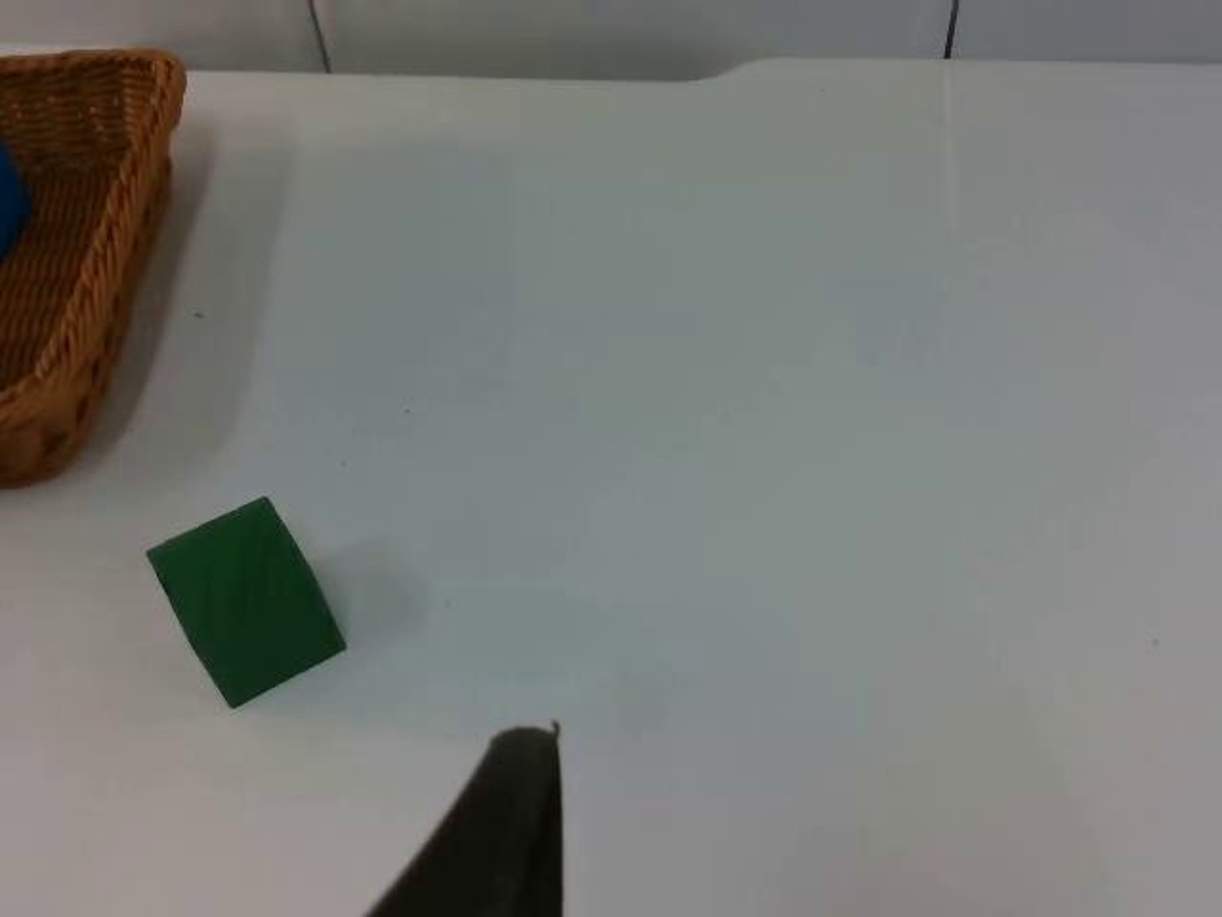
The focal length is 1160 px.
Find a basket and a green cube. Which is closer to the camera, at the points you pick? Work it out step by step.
Basket: pixel (86, 115), depth: about 66.5 cm
Green cube: pixel (239, 583), depth: about 42.9 cm
Depths: 42.9 < 66.5
Closer: green cube
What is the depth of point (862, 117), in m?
0.68
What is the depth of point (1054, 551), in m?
0.48
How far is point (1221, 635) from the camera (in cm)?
44.8
